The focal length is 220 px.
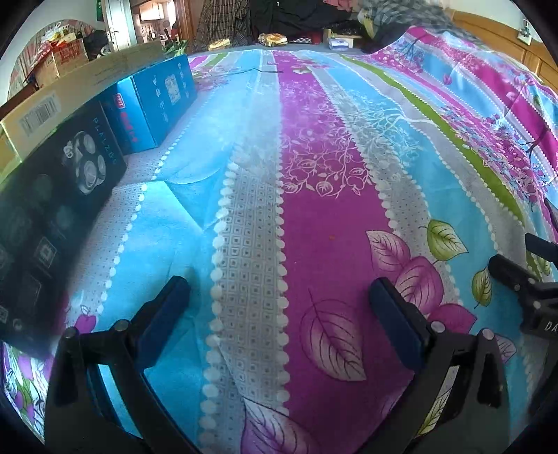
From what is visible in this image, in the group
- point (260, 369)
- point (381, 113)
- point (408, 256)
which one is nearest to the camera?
point (260, 369)

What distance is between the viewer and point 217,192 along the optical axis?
14.4 centimetres

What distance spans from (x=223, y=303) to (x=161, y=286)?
3.7cm

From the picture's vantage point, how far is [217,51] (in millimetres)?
672

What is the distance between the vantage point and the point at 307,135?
0.20 m

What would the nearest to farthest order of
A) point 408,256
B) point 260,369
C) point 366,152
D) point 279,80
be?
point 260,369, point 408,256, point 366,152, point 279,80

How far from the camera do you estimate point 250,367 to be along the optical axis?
0.258 ft

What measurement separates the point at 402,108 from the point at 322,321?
13.54 inches

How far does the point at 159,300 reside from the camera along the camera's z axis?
7.8 centimetres

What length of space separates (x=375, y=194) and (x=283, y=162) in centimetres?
7.7

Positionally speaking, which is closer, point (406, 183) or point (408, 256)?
point (408, 256)

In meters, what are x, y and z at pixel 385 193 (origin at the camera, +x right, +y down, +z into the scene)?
(0.085, -0.021, 0.148)

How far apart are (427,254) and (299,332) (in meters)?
0.10

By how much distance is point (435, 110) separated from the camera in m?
0.28

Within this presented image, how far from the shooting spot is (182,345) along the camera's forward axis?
8.3 cm

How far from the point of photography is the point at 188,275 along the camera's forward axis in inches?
4.25

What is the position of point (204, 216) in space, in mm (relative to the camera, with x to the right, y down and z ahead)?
(-45, -3, 131)

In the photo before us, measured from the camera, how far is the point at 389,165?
6.77 inches

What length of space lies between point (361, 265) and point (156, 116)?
22.8cm

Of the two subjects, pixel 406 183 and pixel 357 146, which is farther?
pixel 357 146

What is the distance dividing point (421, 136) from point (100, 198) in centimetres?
35.1

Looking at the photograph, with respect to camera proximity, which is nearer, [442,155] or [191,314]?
[191,314]

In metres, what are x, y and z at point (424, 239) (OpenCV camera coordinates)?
(0.103, 0.013, 0.122)
